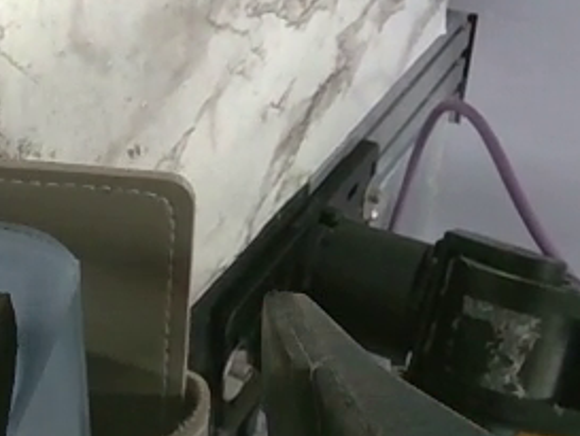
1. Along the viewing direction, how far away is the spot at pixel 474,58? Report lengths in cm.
Roughly 71.8 cm
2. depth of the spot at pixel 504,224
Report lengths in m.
Roughly 0.769 m
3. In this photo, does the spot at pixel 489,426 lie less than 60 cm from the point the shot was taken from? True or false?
True
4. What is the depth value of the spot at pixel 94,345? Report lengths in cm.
Roughly 15.9 cm
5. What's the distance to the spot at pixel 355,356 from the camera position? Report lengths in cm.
Roughly 11.5 cm
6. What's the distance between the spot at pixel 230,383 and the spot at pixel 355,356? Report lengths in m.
Roughly 0.323 m
